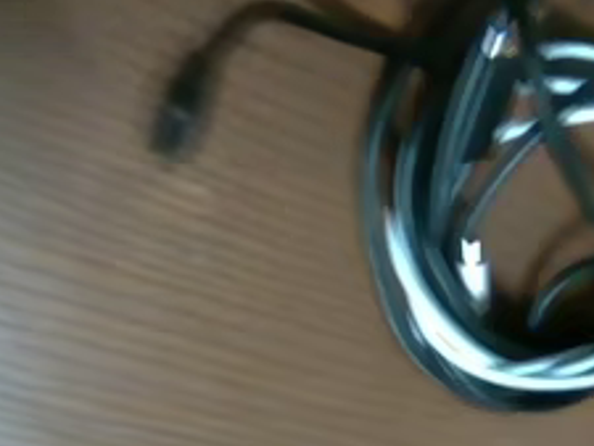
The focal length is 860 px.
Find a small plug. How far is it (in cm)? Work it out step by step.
Location: (183, 112)
Opposite edges: (170, 159), (196, 54)
Span in pixels = sqrt((196 - 170)^2 + (159 - 54)^2) = 108 px
True span: about 2.5 cm
Depth = focal length * true span / span in pixels = 860 * 2.5 / 108 = 19.9 cm
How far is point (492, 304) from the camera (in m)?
0.26
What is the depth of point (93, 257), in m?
0.20
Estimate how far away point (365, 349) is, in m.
0.24
